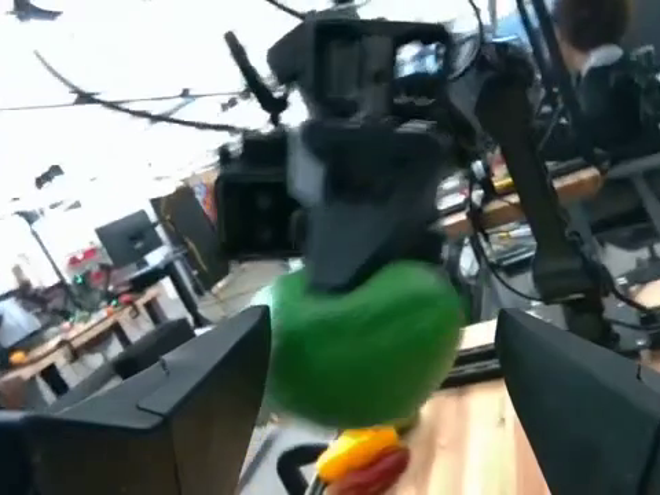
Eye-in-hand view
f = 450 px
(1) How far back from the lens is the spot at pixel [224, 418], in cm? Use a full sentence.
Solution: In this image, the depth of the spot at pixel [224, 418] is roughly 7.8 cm.
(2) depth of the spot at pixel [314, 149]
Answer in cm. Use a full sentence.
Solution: The camera sees the spot at pixel [314, 149] at a depth of 16.7 cm.
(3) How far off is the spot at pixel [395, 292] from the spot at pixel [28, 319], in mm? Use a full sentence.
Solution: From the spot at pixel [28, 319] to the spot at pixel [395, 292] it is 4336 mm.
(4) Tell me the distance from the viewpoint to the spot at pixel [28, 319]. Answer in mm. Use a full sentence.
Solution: The estimated depth of the spot at pixel [28, 319] from the camera is 3662 mm.
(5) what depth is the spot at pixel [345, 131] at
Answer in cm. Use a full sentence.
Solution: The camera sees the spot at pixel [345, 131] at a depth of 16.9 cm.
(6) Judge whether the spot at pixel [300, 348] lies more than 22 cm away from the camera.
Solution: Nope.
